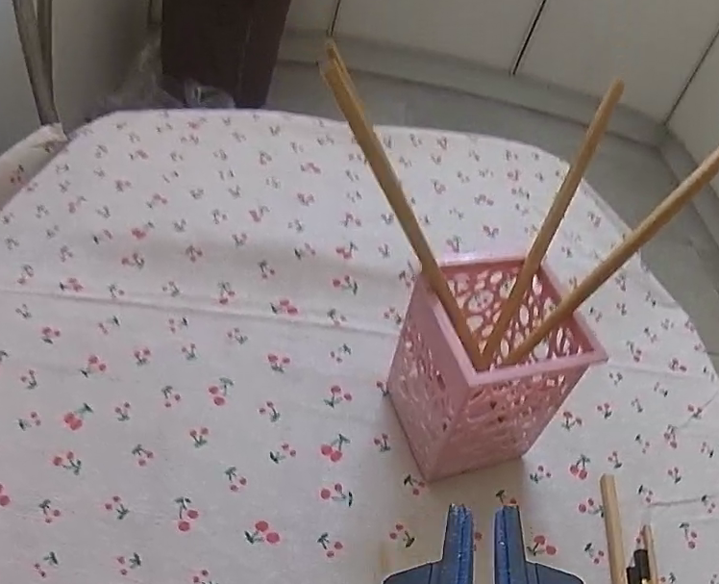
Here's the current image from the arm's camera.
Q1. How far off is pixel x=629, y=209 from whoever took this picture, in centimeters? Roughly is fine.
A1. 108 cm.

Q2. Depth of pixel x=445, y=15 minus depth of pixel x=72, y=143, in centimeters? Roughly is fine.
A2. 64 cm.

Q3. distance from camera to pixel x=508, y=1, in centimeters? Roughly is fine.
A3. 109 cm.

Q4. Estimate depth: pixel x=581, y=530. Report lengths in centimeters. Roughly is fine.
A4. 30 cm.

Q5. How far off is pixel x=445, y=15 from pixel x=72, y=143, in centimeters? Roughly is fine.
A5. 88 cm.

Q6. Between pixel x=45, y=367 and pixel x=508, y=1, what's the distance, in centimeters? Roughly is fine.
A6. 110 cm.

Q7. Does pixel x=239, y=516 sit beyond the 10 cm mark from the camera? Return a boolean.
A7. True

